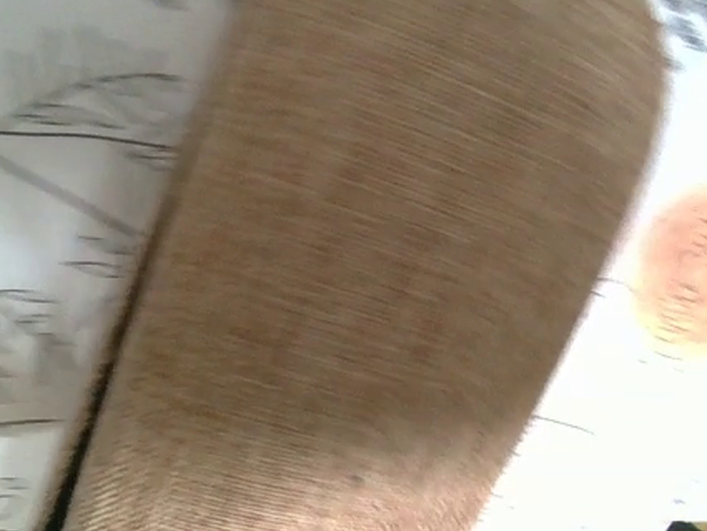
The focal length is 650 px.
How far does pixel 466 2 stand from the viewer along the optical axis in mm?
89

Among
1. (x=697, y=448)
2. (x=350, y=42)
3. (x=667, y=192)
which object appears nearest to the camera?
(x=350, y=42)

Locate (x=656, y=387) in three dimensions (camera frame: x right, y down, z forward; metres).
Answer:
(0.066, 0.027, 0.140)

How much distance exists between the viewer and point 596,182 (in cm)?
10.1

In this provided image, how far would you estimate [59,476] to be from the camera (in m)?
0.11

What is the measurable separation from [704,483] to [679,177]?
0.08 meters

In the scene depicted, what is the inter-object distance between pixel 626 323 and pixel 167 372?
0.09 meters

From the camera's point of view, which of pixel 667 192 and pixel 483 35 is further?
pixel 667 192

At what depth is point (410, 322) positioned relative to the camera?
0.10 meters

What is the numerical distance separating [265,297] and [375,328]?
17 millimetres

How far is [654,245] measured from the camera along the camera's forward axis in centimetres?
12.9

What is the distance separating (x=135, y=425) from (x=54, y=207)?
0.04 metres

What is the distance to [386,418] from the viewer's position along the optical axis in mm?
98

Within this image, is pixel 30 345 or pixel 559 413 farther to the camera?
pixel 559 413

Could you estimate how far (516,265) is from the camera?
0.10 meters

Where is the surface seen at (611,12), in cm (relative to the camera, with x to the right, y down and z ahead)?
(3.7, -3.7, 9.8)

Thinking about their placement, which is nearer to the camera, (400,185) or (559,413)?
(400,185)

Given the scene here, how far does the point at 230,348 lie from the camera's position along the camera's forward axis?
0.09 m

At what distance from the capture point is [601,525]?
0.15m

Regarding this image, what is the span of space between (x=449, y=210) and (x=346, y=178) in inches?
0.62

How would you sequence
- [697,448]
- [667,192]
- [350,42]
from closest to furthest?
1. [350,42]
2. [667,192]
3. [697,448]

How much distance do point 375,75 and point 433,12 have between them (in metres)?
0.01

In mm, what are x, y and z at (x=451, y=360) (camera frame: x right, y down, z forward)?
(15, 15, 99)
